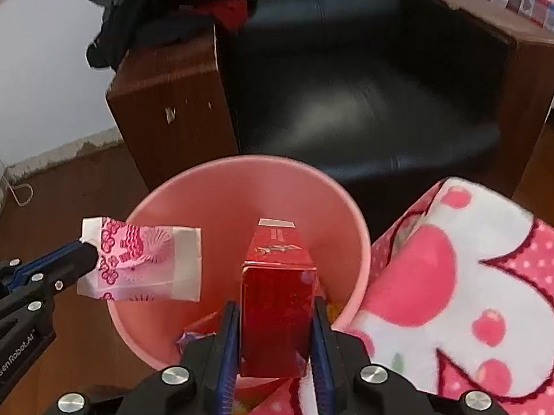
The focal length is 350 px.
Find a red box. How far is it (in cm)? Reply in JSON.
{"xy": [279, 271], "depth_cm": 10.2}
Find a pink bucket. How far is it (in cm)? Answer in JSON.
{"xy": [222, 197], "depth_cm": 36.6}
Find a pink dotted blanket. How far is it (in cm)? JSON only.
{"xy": [480, 295], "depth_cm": 24.7}
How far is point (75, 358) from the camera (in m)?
0.76
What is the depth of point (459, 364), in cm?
21.8
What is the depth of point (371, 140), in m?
0.63
